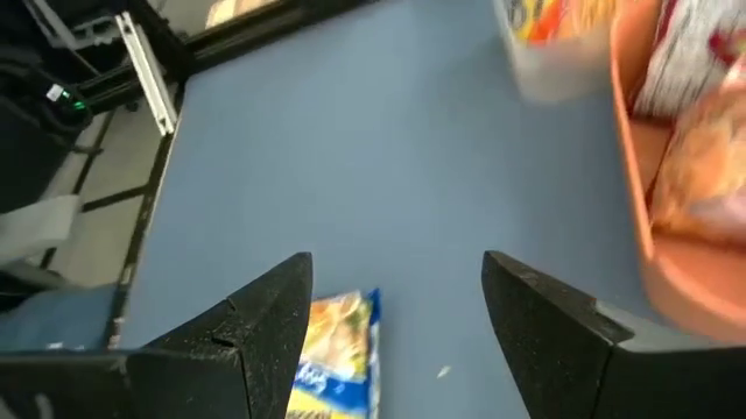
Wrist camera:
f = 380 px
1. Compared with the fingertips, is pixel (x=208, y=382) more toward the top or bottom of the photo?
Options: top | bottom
bottom
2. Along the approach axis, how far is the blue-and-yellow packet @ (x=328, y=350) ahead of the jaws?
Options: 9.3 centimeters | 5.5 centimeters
9.3 centimeters
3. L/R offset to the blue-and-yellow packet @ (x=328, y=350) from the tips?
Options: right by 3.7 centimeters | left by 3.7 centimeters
left by 3.7 centimeters
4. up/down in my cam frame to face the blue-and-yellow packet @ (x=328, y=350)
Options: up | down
down
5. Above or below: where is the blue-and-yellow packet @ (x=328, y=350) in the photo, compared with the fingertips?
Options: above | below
below
